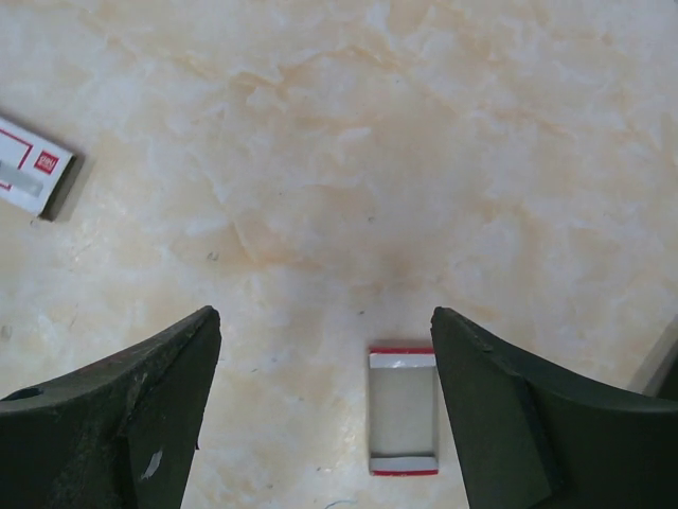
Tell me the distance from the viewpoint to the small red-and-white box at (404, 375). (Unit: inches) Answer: ~9.1 inches
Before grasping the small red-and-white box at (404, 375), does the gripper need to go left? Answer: No
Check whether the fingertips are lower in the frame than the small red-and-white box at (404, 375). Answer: No
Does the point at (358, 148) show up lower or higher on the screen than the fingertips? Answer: Higher
